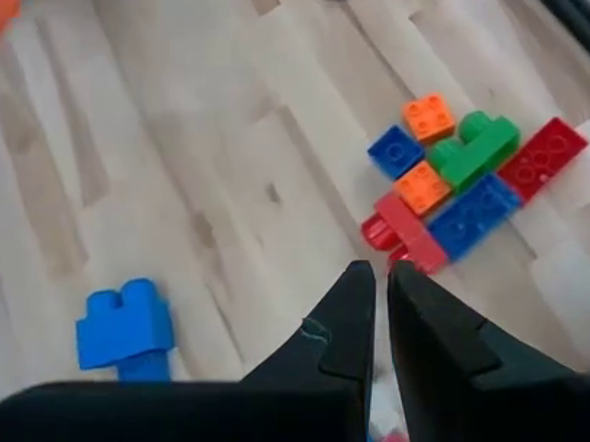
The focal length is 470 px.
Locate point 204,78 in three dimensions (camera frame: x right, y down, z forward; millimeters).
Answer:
(-83, -134, 447)

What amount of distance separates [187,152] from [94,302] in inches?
5.77

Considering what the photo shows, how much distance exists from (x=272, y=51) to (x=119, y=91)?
157 millimetres

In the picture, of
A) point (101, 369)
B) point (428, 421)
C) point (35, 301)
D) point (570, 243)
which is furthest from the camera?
point (35, 301)

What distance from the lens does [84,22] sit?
0.506 metres

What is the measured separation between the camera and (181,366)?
0.388 metres

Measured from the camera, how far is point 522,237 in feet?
1.092

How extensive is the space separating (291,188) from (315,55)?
0.126m

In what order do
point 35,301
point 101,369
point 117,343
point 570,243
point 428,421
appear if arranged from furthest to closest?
point 35,301
point 101,369
point 117,343
point 570,243
point 428,421

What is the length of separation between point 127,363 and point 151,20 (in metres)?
0.328

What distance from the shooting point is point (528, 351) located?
6.3cm

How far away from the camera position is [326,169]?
39.1cm

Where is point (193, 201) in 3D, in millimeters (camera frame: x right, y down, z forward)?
(-87, -17, 420)

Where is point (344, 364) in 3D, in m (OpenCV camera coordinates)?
(0.007, 0.019, 0.062)

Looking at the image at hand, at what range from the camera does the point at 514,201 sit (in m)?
0.320

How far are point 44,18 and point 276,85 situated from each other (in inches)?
11.39

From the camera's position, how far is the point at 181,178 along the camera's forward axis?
42.8cm

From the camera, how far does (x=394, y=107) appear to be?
15.18 inches

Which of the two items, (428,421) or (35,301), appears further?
(35,301)

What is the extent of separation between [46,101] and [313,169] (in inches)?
11.51

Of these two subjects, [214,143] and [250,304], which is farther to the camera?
[214,143]

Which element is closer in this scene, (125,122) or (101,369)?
(101,369)

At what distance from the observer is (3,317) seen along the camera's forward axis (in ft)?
1.466
